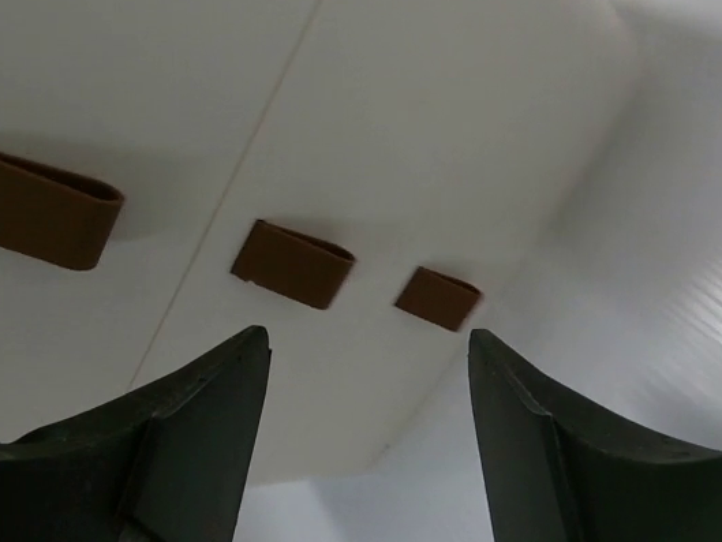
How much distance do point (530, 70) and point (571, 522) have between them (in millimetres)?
165

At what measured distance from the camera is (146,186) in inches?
5.62

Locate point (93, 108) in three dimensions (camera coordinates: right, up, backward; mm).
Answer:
(-62, 38, -126)

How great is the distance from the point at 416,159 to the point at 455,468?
0.156 meters

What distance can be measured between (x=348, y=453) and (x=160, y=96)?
20.4 cm

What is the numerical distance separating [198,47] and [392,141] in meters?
0.067

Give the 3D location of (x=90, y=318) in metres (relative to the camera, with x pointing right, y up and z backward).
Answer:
(-0.078, -0.014, -0.157)

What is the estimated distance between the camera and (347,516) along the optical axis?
30.2 cm

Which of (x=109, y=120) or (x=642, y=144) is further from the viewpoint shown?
(x=642, y=144)

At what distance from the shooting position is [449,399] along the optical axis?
26.8cm

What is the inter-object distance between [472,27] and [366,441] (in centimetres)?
20.2

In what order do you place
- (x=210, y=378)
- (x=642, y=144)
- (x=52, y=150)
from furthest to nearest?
(x=642, y=144)
(x=52, y=150)
(x=210, y=378)

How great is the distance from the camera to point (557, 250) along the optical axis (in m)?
0.240

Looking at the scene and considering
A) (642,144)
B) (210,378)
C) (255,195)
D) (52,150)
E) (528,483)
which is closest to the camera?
(528,483)

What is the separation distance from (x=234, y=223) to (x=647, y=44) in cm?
19.4

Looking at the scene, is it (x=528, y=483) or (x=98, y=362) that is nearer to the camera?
(x=528, y=483)

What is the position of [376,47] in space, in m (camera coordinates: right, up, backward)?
(0.004, 0.064, -0.153)

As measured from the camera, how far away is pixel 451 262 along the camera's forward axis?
0.741ft

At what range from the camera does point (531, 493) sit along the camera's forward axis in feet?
0.262

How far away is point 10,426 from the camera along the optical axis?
16.4 centimetres

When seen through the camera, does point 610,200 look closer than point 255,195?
No

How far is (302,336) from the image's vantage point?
20.6 cm

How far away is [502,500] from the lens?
0.100 m
